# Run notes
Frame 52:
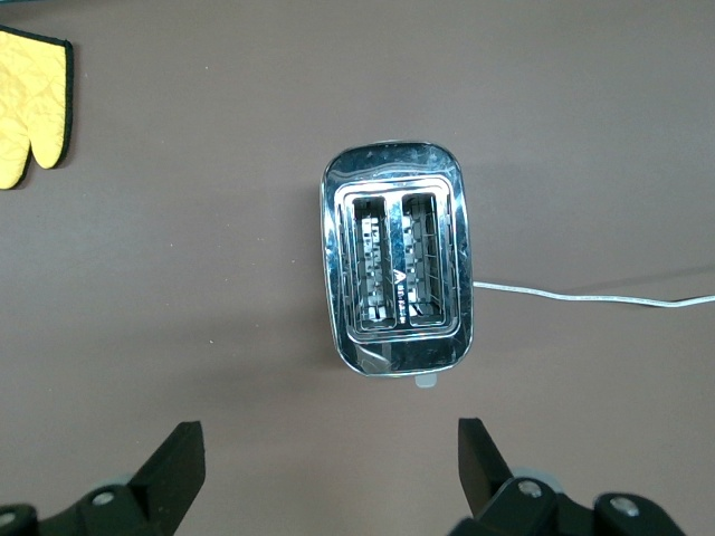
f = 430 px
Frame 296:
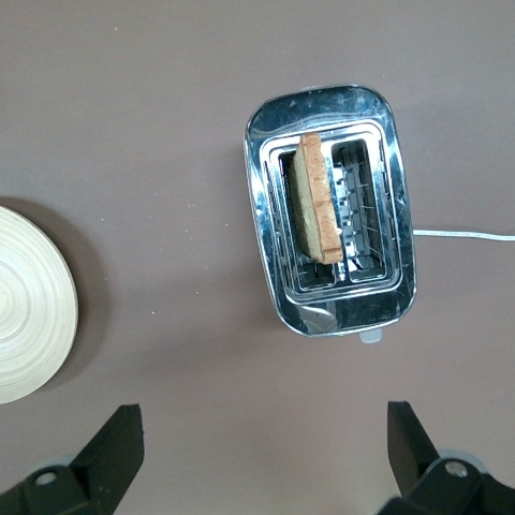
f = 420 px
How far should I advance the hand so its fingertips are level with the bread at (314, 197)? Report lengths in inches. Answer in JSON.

{"result_in": 6.9}

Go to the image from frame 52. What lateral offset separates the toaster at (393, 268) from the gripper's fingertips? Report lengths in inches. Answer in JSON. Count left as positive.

{"left_in": -1.9}

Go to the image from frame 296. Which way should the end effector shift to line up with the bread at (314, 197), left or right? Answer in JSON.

{"result": "right"}

